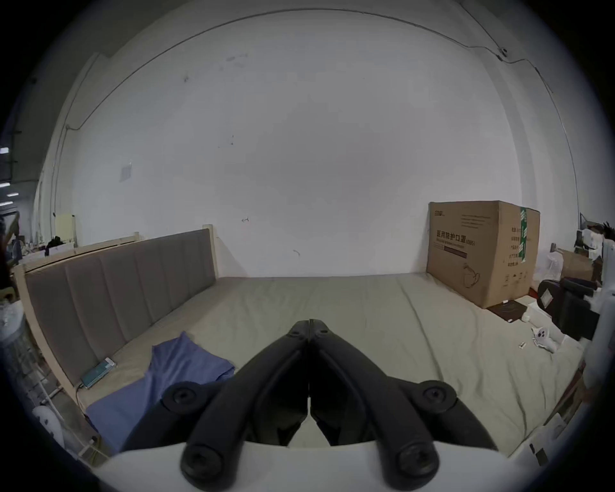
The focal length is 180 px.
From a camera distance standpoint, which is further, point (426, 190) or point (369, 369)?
point (426, 190)

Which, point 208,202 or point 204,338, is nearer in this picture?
point 204,338

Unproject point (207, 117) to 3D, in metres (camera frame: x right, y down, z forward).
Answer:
(-0.757, -0.981, 1.010)

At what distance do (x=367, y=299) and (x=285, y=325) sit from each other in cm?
40.9

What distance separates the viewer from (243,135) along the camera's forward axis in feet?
3.40

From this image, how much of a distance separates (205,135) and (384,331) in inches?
62.35

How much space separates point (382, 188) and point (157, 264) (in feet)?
4.27

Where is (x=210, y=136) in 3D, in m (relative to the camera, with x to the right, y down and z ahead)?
(-0.705, -0.801, 1.041)

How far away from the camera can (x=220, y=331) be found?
1.878ft

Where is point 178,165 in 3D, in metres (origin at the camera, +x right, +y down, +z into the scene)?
(-0.991, -0.625, 1.086)

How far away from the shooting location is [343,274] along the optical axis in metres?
1.17

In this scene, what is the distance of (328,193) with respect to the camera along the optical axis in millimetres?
1086

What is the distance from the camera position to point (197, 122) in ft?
3.35

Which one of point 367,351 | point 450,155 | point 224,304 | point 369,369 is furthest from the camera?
point 450,155

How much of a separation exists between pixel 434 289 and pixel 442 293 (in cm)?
7.1

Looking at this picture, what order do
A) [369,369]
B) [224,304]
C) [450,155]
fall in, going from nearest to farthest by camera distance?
[369,369]
[224,304]
[450,155]

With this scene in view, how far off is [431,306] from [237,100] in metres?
1.74

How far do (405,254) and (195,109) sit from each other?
1.95 meters

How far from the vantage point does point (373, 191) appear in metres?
1.07

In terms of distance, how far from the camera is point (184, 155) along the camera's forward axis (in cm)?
107.1

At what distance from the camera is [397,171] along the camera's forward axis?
3.392ft

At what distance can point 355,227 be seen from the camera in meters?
1.11

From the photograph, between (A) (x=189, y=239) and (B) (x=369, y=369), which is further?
(A) (x=189, y=239)
